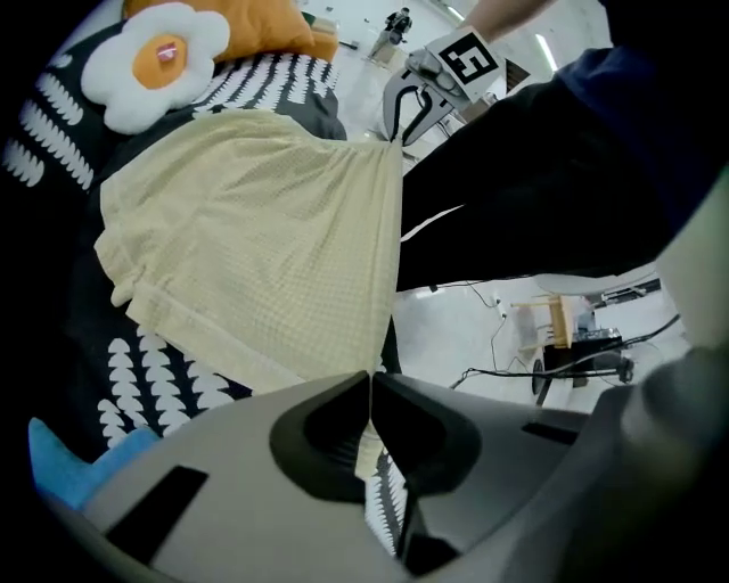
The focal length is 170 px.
Give me the depth of the spot at (392,349). Reply in plain English.
The depth is 0.28 m.
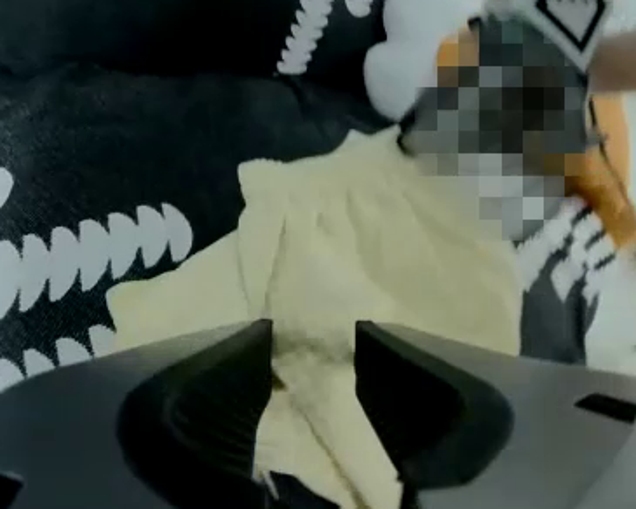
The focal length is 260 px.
Give me the depth of the spot at (94,168). Reply in plain English.
The depth is 0.14 m.
